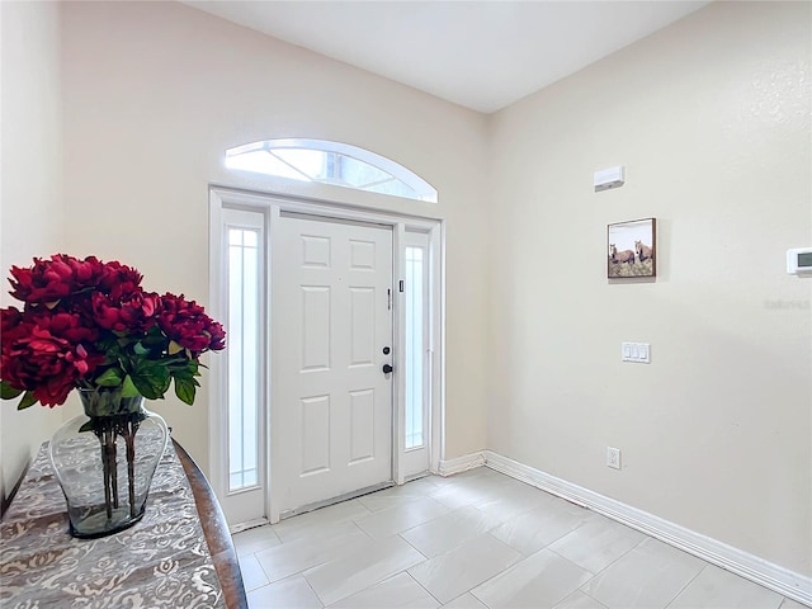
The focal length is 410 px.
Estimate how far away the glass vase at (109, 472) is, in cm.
94.8
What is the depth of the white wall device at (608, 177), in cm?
270.3
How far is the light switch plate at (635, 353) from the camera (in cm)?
258.8
